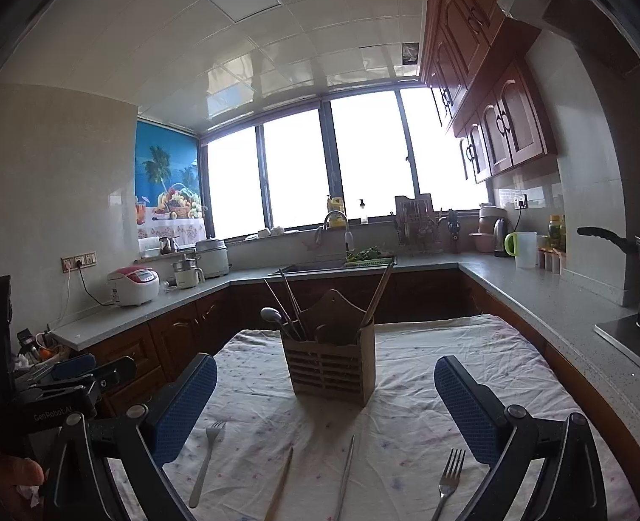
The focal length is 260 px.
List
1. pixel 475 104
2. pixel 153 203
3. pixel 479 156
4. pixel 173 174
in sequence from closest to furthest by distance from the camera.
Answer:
pixel 475 104, pixel 479 156, pixel 153 203, pixel 173 174

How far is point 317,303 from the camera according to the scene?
1.526 ft

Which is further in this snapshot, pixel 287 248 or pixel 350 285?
pixel 287 248

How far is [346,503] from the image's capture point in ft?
0.634

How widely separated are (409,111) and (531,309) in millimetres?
2008

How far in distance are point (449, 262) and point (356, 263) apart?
1.816 feet

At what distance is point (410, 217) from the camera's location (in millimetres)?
1667

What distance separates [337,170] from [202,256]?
1306 mm

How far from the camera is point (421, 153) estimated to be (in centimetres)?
193.1

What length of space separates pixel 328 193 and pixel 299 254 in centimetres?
58.2

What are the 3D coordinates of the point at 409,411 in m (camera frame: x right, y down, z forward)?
(0.141, 0.233, 0.343)

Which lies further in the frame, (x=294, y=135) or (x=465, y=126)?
(x=294, y=135)

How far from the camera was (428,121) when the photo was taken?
186.9cm

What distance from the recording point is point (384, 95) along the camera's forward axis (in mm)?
1940

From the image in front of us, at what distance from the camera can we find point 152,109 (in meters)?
1.571

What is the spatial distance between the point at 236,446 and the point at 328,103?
2460mm

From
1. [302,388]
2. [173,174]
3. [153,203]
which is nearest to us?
[302,388]

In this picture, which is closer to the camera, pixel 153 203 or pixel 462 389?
pixel 462 389

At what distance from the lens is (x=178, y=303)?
48.03 inches

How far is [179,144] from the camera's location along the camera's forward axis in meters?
2.070

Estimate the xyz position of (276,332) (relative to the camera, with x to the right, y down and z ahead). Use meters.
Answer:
(-0.133, 0.216, 0.764)

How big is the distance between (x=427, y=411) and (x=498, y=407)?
0.345 meters

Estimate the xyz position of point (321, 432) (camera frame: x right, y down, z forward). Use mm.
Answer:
(1, 253, 327)
